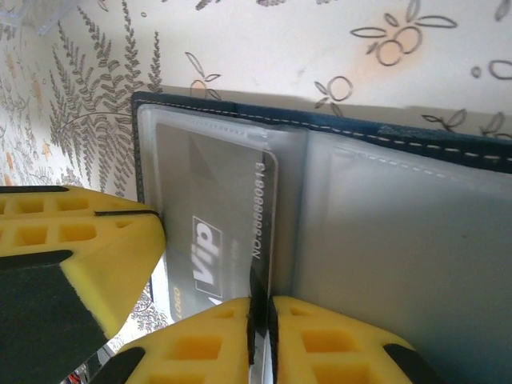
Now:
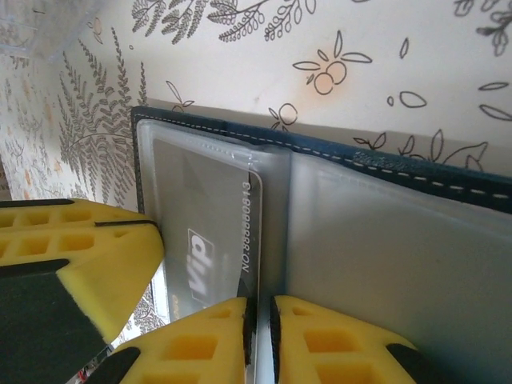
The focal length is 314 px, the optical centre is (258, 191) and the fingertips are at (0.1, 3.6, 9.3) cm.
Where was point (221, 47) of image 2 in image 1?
[258, 12]
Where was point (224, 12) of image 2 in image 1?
out of view
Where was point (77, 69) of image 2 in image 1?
[74, 40]
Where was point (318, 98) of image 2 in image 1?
[380, 69]
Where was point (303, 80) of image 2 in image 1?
[363, 49]
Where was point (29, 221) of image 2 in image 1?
[21, 208]
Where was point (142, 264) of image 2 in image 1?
[144, 256]
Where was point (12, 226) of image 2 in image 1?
[4, 214]
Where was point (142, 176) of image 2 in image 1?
[143, 163]
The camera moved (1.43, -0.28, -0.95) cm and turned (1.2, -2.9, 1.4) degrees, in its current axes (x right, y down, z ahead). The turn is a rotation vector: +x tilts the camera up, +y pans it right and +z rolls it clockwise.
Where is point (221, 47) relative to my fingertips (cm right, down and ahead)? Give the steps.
Match in image 1: (258, 12)
Lens distortion: small
Corrected for the turn = (258, 12) rotated by (-1.2, 2.9, -1.4) degrees = (270, 20)
Shift in x = 270 - 221 = 49 px
Pixels from centre = 270 - 258 = 12 px
Depth = (focal length · move right - pixels from centre · move ahead) / shift = (314 · 1.43 - 12 · (-0.95)) / 49 = (449.02 - (-11.4)) / 49 = 460.42 / 49 = 9.4 cm
Right of the camera = (x - centre x) · depth / focal length = (221 - 258) · 9.4 / 314 = -1.1 cm
Down from the camera = (y - centre y) · depth / focal length = (47 - 191) · 9.4 / 314 = -4.3 cm
From the fingertips = (right, down, depth) - fingertips = (-1.1, -4.3, 9.4) - (0.1, 3.6, 9.3) = (-1.2, -7.9, 0.1) cm
Would the fingertips close on that exact spot? no
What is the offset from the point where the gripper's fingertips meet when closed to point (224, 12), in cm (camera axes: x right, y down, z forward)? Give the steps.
Match in image 1: out of view, so can't triangulate
Estimated depth ≈ 8.8 cm
Right of the camera = (x - centre x) · depth / focal length = (224 - 258) · 8.8 / 314 = -1.0 cm
Down from the camera = (y - centre y) · depth / focal length = (12 - 191) · 8.8 / 314 = -5.0 cm
From the fingertips = (right, down, depth) - fingertips = (-1.0, -5.0, 8.8) - (0.1, 3.6, 9.3) = (-1.1, -8.6, -0.5) cm
Would the fingertips close on that exact spot? no
